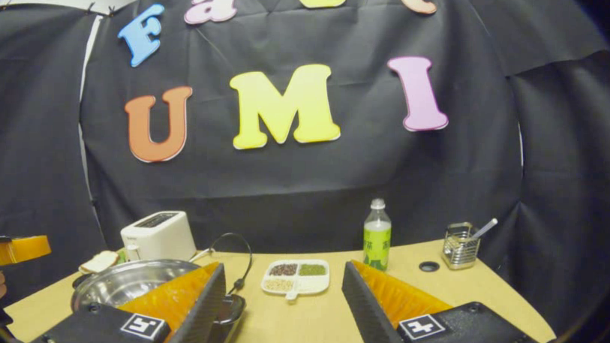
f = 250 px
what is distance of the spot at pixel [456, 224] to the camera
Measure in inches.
20.6 in
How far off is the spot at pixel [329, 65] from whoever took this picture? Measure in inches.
29.9 in
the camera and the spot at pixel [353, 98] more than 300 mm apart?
yes
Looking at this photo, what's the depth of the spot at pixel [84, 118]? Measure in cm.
65.3 cm
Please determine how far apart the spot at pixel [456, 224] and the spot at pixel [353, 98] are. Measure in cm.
53.5 cm
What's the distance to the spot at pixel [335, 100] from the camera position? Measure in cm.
76.2 cm
